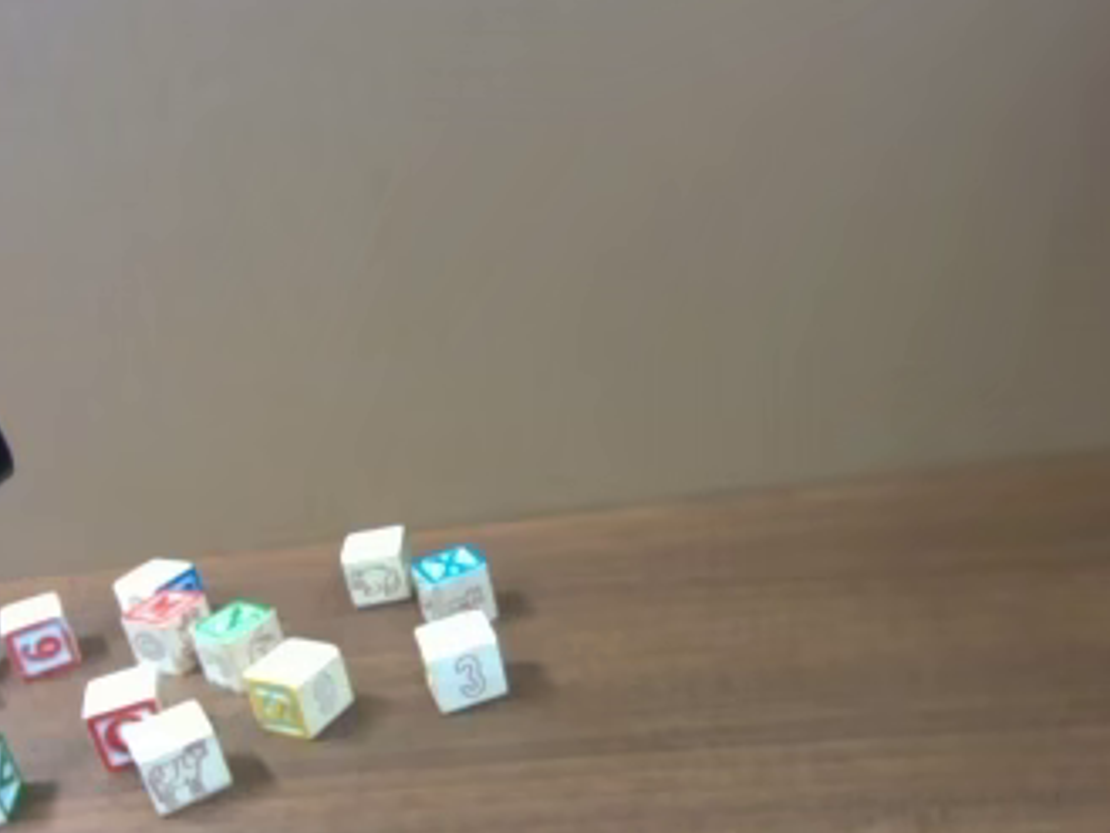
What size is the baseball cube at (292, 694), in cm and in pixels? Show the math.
Actual size ≈ 4.4 cm
Opposite edges: (258, 720), (339, 659)
Size in the image = sqrt((339 - 258)^2 + (720 - 659)^2) = 101 px
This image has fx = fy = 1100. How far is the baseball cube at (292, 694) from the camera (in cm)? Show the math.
Depth = focal length * actual size / size in the image = 1100 * 4.4 / 101 = 47.9 cm
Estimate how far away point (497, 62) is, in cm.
54.5
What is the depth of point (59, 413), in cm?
63.4
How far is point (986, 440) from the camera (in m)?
0.625
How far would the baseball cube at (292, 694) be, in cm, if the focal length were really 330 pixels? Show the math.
Depth = focal length * actual size / size in the image = 330 * 4.4 / 101 = 14.4 cm
